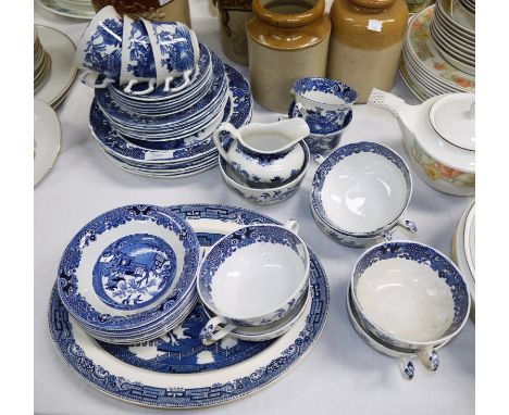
Relative to the camera, the blue and white teacup at (252, 278) sits at a depth of 34.3 in.
The vector from point (159, 321) to the small blue and white bowl at (128, 272) has a length of 4.1 in.
The z-distance from the camera to the blue and white serving platter at (185, 343) is 33.1 in.
Relative to the camera, the small blue and white bowl at (128, 272) sits at a depth of 34.8 in.
Measured from the camera, point (189, 254) is 33.6 in away.
From the lens, point (340, 286) is about 34.6 in away.
